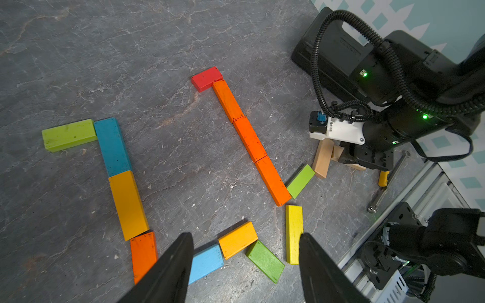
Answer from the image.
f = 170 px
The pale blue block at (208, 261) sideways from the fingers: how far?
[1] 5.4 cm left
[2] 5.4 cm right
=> 1
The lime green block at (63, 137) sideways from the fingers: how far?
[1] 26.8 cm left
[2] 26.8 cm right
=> 1
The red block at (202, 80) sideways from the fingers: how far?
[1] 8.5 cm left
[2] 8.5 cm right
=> 1
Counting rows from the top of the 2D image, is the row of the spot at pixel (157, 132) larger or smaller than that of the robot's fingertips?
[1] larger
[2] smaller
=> 2
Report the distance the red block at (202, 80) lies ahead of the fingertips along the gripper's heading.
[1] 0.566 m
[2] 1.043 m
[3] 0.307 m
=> 3
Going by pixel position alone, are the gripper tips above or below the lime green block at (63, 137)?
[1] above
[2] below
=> 2
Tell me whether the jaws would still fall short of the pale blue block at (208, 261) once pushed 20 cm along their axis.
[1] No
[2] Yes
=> 1
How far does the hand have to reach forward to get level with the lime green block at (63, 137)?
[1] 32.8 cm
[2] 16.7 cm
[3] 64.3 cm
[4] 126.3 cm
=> 2
